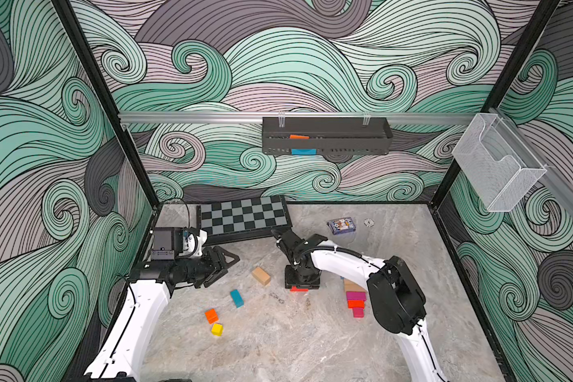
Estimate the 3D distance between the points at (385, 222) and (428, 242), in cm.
17.0
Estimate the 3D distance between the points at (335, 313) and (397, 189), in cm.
61.6
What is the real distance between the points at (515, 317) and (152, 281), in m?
0.985
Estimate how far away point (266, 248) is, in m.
1.098
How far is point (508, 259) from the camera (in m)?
0.891
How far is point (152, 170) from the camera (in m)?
1.152
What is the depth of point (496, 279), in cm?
93.9
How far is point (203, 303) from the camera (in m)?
0.947
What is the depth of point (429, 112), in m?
0.974
